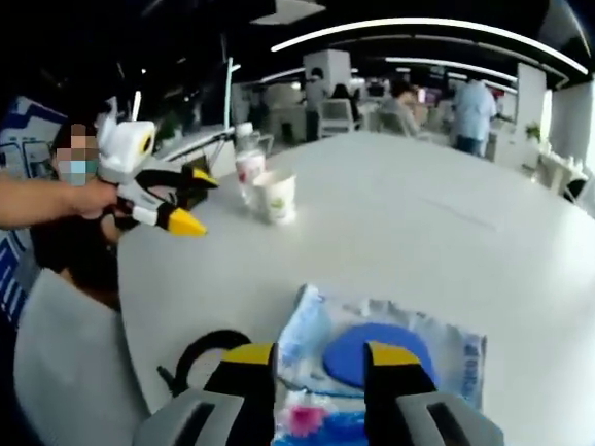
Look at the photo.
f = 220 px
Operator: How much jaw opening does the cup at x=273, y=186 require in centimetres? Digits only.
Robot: 6.6
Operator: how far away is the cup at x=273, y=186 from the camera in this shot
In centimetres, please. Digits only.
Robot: 33.4
